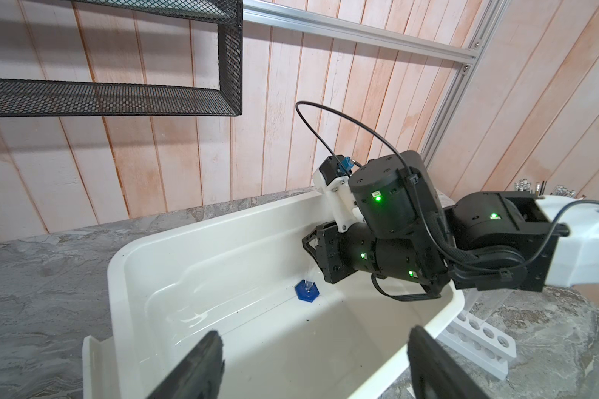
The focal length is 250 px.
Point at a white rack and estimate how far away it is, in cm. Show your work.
Position in the image: (480, 336)
Edge pixels: (469, 360), (492, 326)
Size in pixels = sqrt((492 - 469)^2 + (360 - 326)^2) = 41 px
True size: about 6.4 cm
Depth = focal length * true size / size in pixels = 250 * 6.4 / 41 = 39.0 cm
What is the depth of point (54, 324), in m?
0.346
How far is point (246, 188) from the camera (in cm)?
62.5
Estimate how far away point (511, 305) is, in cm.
53.1
